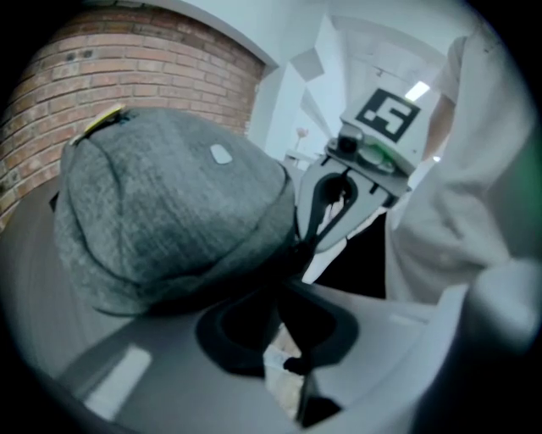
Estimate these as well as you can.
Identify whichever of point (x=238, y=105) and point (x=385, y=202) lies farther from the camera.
point (x=238, y=105)
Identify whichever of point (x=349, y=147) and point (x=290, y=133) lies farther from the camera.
point (x=290, y=133)
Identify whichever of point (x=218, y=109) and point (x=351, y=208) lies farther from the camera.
point (x=218, y=109)
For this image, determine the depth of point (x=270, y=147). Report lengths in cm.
99.2 cm
